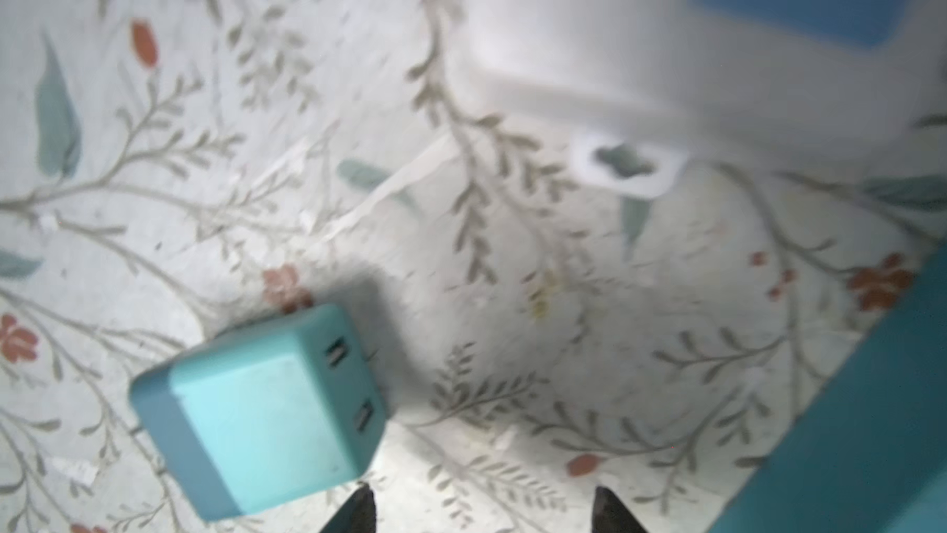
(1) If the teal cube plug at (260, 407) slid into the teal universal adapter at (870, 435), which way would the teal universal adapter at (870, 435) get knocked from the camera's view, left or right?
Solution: right
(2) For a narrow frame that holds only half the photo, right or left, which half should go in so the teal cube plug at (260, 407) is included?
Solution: left
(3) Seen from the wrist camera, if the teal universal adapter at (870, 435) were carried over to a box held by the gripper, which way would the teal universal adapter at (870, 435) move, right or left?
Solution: left
